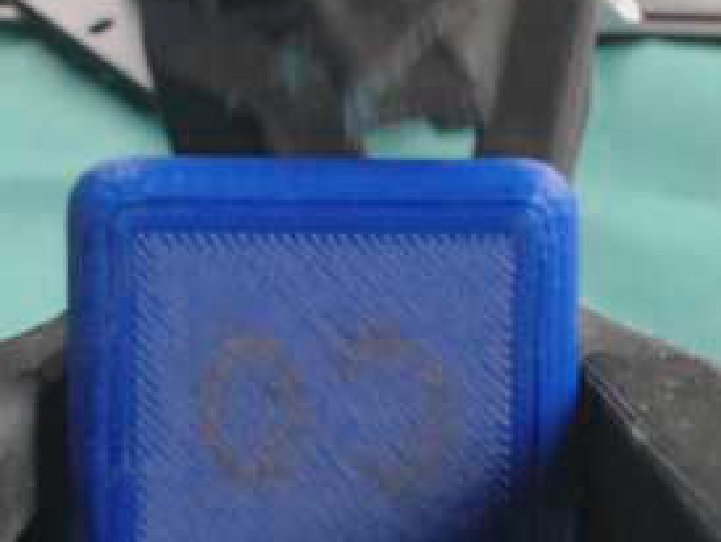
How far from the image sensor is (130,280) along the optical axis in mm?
130

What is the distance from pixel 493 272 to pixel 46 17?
54.4 centimetres

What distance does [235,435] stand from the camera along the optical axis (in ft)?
0.43

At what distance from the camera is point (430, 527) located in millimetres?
133

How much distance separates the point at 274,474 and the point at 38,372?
0.02 m

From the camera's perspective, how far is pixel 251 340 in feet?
0.43

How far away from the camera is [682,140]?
2.125 ft

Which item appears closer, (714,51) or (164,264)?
(164,264)

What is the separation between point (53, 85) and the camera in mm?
647

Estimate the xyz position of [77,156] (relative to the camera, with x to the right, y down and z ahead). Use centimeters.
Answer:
(-10.6, -4.3, 62.3)

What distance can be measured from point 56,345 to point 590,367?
0.05m

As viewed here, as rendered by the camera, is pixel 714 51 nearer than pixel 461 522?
No

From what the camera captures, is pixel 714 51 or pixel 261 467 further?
pixel 714 51

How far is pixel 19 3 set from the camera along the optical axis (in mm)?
658

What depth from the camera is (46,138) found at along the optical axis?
0.63 m

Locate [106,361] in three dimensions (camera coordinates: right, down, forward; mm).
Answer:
(-20, 7, 130)

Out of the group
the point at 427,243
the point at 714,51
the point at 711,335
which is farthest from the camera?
the point at 714,51

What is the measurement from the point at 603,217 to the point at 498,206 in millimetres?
499

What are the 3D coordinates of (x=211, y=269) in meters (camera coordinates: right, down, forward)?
(-0.012, 0.000, 0.130)

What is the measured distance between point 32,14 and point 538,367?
0.55m

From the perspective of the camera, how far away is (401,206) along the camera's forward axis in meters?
0.13

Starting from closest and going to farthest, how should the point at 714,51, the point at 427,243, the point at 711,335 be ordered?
the point at 427,243
the point at 711,335
the point at 714,51
